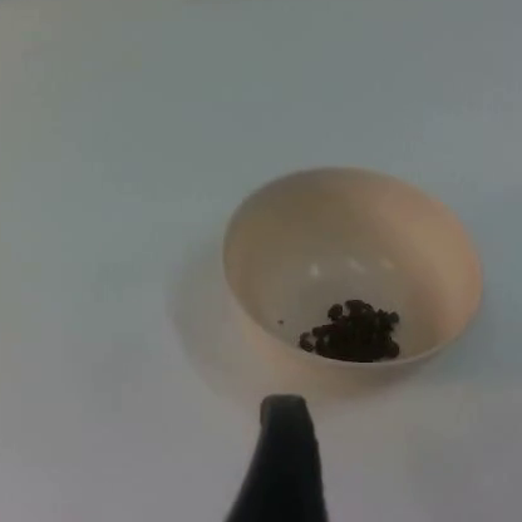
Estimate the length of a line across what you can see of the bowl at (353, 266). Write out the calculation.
Real size ≈ 14.6 cm
Edges: (224, 243), (481, 280)
Size in pixels = √((481 − 224)² + (280 − 243)²) = 260 px
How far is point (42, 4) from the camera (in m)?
0.725
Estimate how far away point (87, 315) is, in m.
0.489
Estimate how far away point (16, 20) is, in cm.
70.7
